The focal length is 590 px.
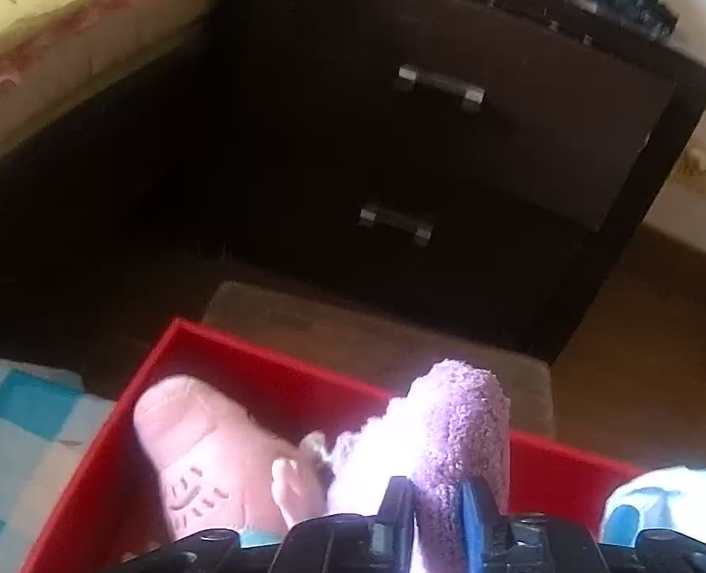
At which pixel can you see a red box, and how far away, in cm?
(284, 367), 29.4 cm

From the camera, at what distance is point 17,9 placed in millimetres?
326

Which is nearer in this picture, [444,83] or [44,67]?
[44,67]

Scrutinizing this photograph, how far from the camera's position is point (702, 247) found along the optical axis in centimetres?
101.3

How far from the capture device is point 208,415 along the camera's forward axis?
249mm

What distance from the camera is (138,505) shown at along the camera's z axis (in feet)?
0.882

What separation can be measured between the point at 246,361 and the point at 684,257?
101.0 centimetres

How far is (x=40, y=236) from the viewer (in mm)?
463

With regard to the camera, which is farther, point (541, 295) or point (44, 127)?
point (541, 295)

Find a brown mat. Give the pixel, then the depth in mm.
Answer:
(363, 327), 450 mm

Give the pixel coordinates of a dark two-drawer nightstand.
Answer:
(484, 135)

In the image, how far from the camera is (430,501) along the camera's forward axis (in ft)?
0.420

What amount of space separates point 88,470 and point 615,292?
0.988 metres

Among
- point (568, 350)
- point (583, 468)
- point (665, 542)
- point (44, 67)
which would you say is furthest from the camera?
point (568, 350)

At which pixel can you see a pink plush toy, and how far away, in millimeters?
[189, 445], 241 millimeters

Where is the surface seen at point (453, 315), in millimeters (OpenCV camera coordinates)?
(133, 38, 781)

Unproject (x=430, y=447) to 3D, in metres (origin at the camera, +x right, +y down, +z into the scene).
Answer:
(0.018, 0.038, 0.136)

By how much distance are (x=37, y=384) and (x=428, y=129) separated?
467 millimetres

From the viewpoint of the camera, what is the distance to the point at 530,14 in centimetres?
53.7

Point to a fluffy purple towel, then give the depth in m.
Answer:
(460, 421), 0.140 m

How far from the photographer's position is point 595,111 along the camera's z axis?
562 millimetres

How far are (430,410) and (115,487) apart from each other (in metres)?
0.179
